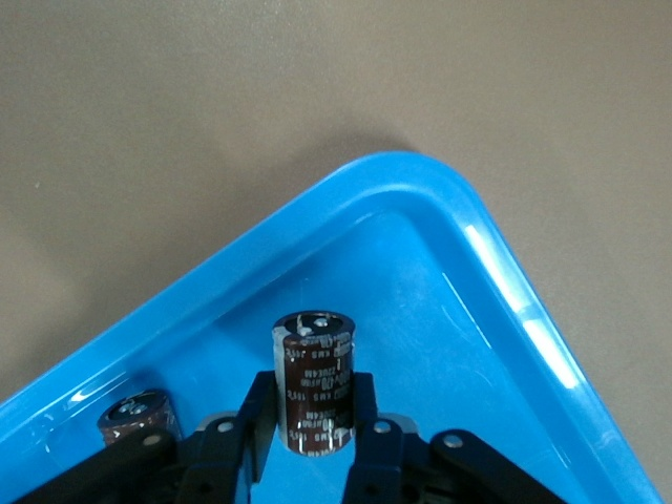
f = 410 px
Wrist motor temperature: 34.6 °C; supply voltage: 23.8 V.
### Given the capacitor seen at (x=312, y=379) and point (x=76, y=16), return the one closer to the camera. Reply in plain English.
The capacitor seen at (x=312, y=379) is closest.

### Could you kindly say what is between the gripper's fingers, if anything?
A dark brown cylinder with pale printed text.

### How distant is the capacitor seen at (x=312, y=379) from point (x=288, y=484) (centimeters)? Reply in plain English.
9.7 cm

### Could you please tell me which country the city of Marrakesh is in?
Morocco.

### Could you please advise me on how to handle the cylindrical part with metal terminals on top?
Grip its sides gently; avoid the terminals.

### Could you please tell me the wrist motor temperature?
The wrist motor temperature is 34.6 °C.

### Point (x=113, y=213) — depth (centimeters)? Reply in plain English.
18.0 cm.

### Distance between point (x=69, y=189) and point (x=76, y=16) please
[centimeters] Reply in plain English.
They're about 7.0 cm apart.

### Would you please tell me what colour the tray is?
Bright blue.

